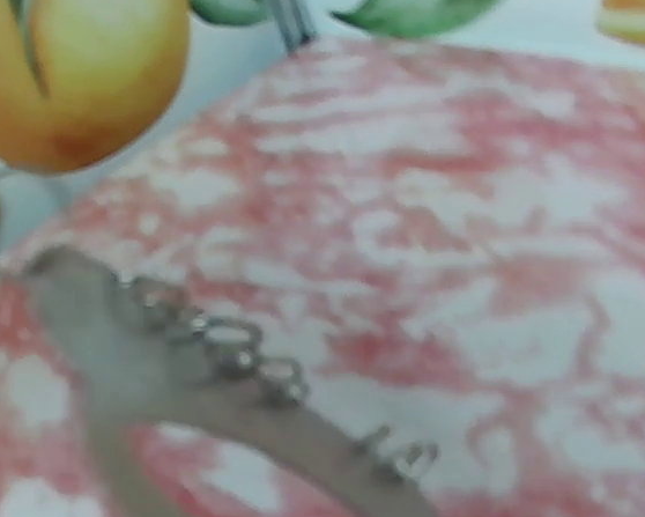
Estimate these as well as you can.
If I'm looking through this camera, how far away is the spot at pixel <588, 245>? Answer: Approximately 42 cm.
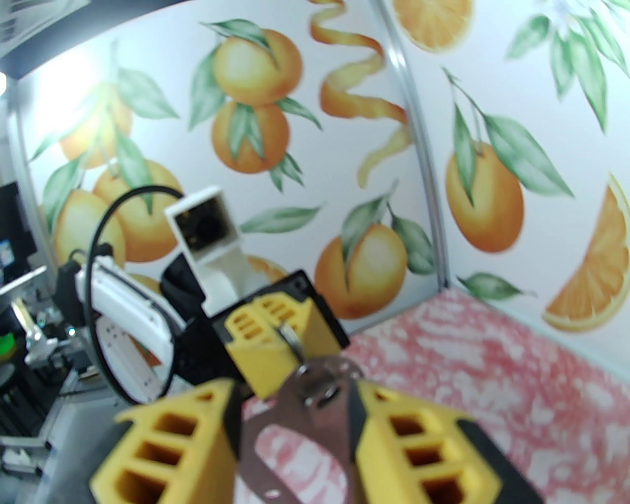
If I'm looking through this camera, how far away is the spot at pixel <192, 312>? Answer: Approximately 27 cm.
